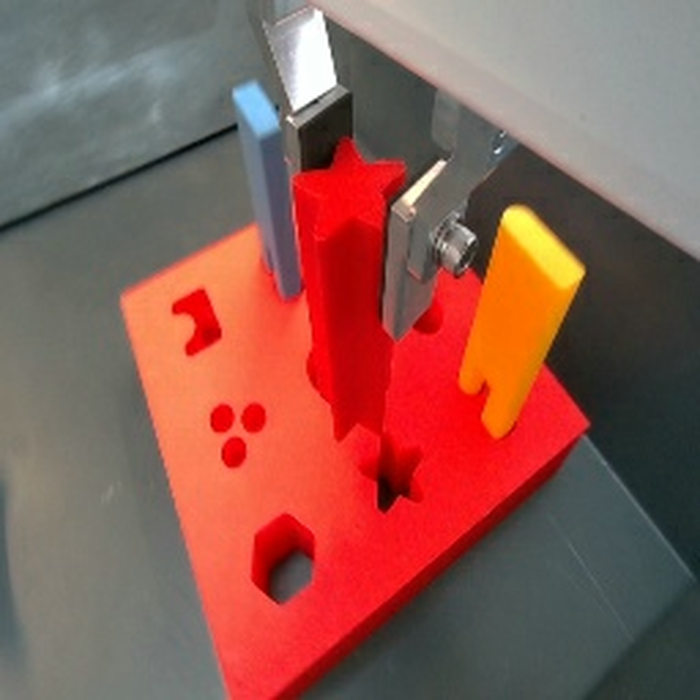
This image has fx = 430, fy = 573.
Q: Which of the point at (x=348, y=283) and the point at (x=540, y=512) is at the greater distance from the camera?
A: The point at (x=540, y=512)
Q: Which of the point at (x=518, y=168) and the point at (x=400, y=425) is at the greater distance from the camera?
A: The point at (x=518, y=168)
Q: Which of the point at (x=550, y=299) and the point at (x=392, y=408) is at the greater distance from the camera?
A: The point at (x=392, y=408)
